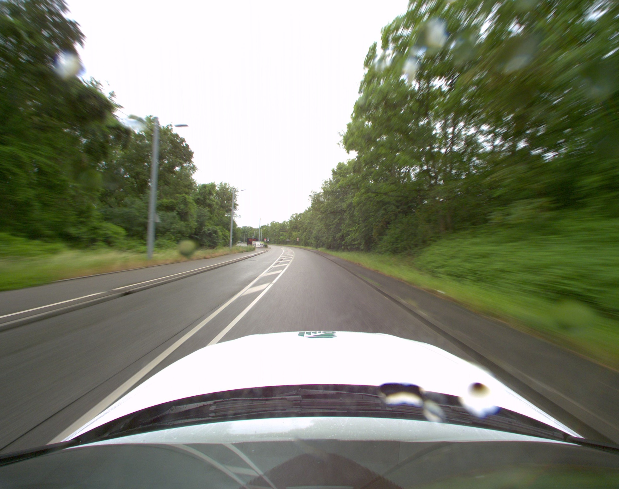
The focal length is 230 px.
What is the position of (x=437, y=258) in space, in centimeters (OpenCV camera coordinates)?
(482, 61, 905)

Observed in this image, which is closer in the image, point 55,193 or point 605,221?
point 605,221

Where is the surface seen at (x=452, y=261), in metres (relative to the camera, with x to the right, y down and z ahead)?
(5.20, 0.66, 8.69)

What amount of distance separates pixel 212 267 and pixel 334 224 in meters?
23.9

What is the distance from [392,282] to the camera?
27.4 feet

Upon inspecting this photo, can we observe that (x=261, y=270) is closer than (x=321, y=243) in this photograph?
Yes

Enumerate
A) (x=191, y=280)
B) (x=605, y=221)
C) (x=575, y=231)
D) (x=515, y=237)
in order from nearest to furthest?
(x=605, y=221), (x=575, y=231), (x=515, y=237), (x=191, y=280)

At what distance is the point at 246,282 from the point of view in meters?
9.38

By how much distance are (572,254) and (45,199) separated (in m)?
25.1

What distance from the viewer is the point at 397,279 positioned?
920 cm

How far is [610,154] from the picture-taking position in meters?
6.39

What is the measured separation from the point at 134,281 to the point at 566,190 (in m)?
18.1

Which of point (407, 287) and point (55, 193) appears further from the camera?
point (55, 193)

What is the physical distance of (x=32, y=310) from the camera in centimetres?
509

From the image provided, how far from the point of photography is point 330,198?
3705cm

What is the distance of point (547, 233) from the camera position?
7.70m

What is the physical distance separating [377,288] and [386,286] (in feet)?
1.05

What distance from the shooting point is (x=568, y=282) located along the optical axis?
436cm

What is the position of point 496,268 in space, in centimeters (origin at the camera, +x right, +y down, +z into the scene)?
(497, 68, 630)

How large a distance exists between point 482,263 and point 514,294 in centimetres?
265

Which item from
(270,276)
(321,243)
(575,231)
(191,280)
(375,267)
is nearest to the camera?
(575,231)

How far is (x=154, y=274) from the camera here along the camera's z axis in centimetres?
1070

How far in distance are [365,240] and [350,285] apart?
1983 cm
